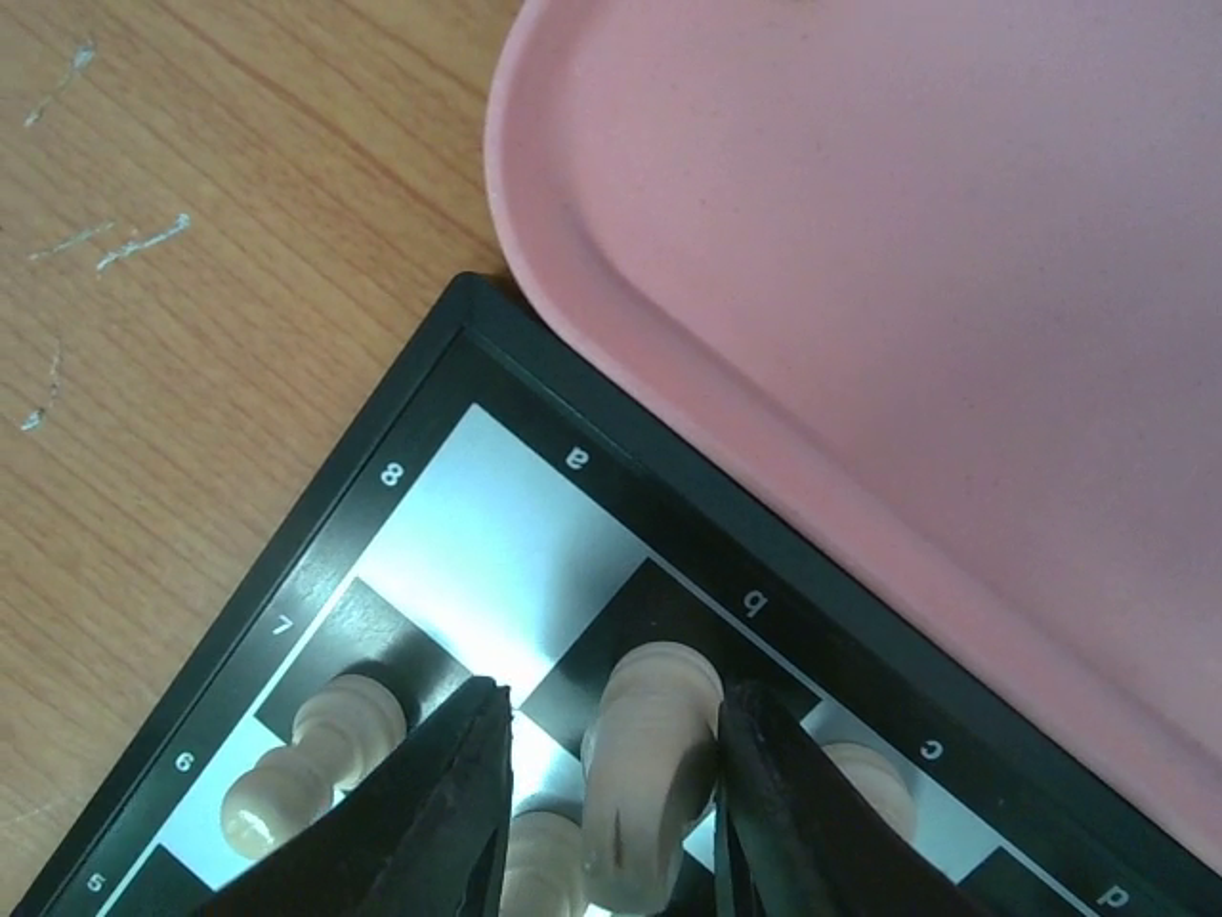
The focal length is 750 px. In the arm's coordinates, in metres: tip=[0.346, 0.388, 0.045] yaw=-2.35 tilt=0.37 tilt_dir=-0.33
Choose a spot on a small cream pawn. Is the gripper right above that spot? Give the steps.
Small cream pawn: at (545, 883)
Spot straight below the gripper: (620, 722)
Gap right in the picture ≈ -0.011 m
Gap up in the picture ≈ -0.028 m
Picture right, in the arm's axes = (cos(yaw), sin(yaw)) = (cos(-2.35), sin(-2.35)) = (-0.703, -0.711)
Picture up, in the arm's axes = (-sin(yaw), cos(yaw)) = (0.711, -0.703)
Move = gap right · picture right + gap up · picture up = -0.011 · (-0.703, -0.711) + (-0.028) · (0.711, -0.703) = (-0.012, 0.028) m
Target = tip + move = (0.346, 0.388) + (-0.012, 0.028) = (0.334, 0.416) m
Length of the move = √((-0.012)² + 0.028²) = 0.030 m
Lined up (within 0.02 m)? 0.030 ≥ 0.02, so no
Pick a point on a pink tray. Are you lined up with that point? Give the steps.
Pink tray: at (892, 247)
Spot straight below the gripper: (620, 722)
Gap right in the picture ≈ 0.035 m
Gap up in the picture ≈ 0.063 m
Picture right, in the arm's axes = (cos(yaw), sin(yaw)) = (cos(-2.35), sin(-2.35)) = (-0.703, -0.711)
Picture up, in the arm's axes = (-sin(yaw), cos(yaw)) = (0.711, -0.703)
Move = gap right · picture right + gap up · picture up = 0.035 · (-0.703, -0.711) + 0.063 · (0.711, -0.703) = (0.020, -0.069) m
Target = tip + move = (0.346, 0.388) + (0.020, -0.069) = (0.366, 0.319) m
Length of the move = √(0.020² + (-0.069)²) = 0.072 m
Lined up (within 0.02 m)? 0.072 ≥ 0.02, so no
